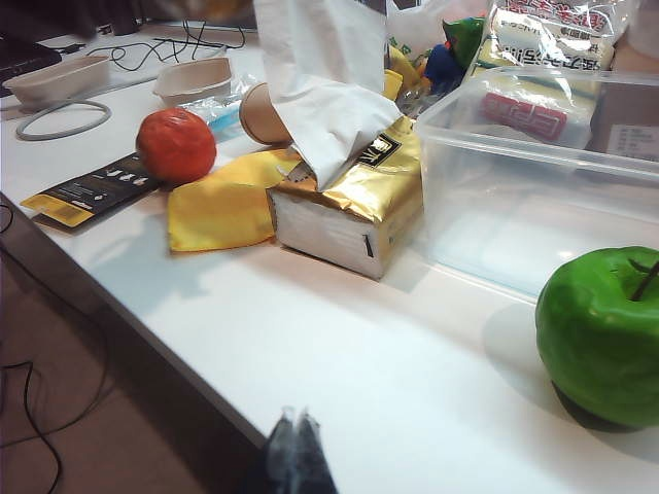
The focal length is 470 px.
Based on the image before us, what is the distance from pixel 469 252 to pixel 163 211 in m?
0.294

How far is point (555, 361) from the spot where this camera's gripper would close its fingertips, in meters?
0.161

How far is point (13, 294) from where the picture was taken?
4.926 ft

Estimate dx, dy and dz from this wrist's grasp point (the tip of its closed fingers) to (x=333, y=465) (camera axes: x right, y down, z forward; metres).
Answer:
(0.008, 0.068, 0.130)

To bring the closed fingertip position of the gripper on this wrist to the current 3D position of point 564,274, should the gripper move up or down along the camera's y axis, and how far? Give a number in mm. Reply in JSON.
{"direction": "up", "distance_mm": 24}

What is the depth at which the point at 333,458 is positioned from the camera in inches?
8.99

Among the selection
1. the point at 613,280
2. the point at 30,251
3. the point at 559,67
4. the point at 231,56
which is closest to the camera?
the point at 613,280

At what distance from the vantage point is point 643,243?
0.247m

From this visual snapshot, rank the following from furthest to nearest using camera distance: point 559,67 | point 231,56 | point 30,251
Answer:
1. point 30,251
2. point 231,56
3. point 559,67

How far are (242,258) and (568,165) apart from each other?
241 mm

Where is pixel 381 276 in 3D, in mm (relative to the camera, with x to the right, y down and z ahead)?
(33, 22, 332)

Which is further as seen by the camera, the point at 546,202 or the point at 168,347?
the point at 168,347

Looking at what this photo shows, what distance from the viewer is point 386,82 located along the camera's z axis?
46.3cm

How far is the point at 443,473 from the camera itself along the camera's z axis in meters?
0.216

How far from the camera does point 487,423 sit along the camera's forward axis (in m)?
0.233

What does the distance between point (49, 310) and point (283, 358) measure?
1.407m

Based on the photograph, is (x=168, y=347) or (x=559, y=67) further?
(x=559, y=67)

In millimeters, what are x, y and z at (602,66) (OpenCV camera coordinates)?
(222, -149, 391)

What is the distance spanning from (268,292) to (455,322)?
5.20 inches

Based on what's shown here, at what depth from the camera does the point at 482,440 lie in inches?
8.90

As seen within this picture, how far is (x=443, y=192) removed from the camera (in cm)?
30.9

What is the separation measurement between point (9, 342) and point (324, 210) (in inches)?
54.51

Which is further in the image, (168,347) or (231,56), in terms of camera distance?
(231,56)

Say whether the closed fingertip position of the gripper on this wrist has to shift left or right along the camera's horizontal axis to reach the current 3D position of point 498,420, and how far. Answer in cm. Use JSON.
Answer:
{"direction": "right", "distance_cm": 9.0}

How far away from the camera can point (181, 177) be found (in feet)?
1.583

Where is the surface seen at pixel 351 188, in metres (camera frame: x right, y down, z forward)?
(0.011, -0.039, 0.318)

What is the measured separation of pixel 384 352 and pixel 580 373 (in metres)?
0.108
